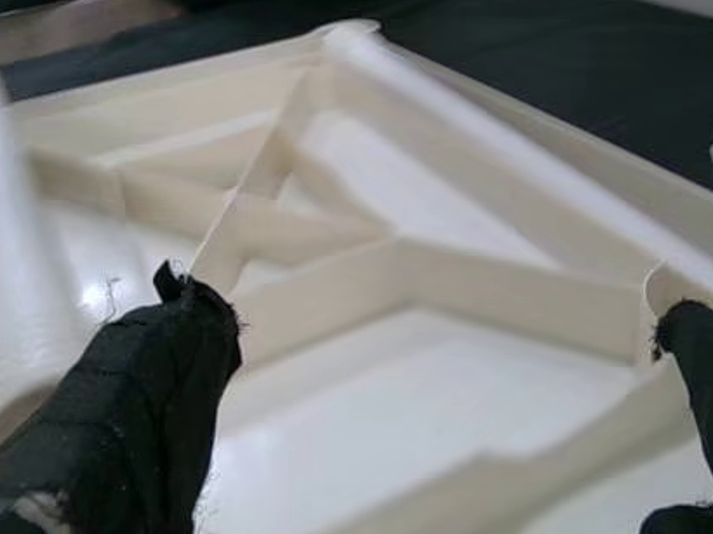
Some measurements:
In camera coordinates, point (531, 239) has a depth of 30.8 centimeters.
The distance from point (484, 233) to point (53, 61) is 58.1 centimeters.
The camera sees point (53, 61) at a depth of 73.0 centimeters.
